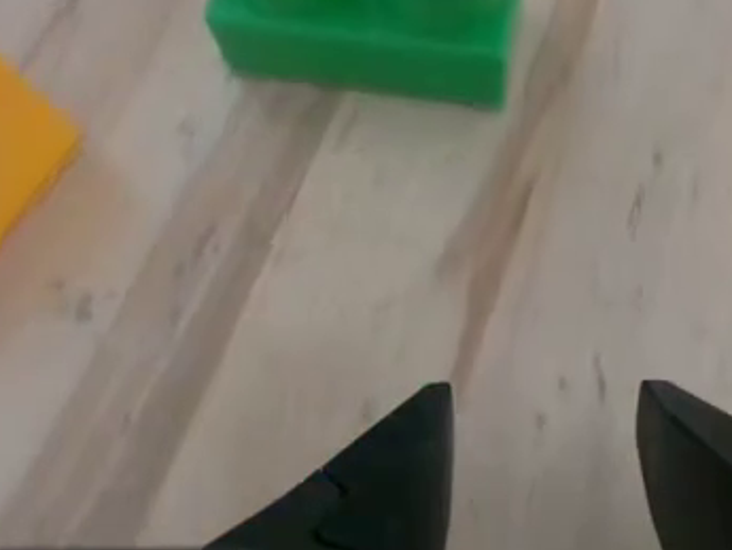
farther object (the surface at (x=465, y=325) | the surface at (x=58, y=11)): the surface at (x=58, y=11)
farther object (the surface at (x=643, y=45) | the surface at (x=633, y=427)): the surface at (x=643, y=45)
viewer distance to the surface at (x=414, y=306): 14 centimeters
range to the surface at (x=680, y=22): 15 centimeters
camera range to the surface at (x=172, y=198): 15 centimeters
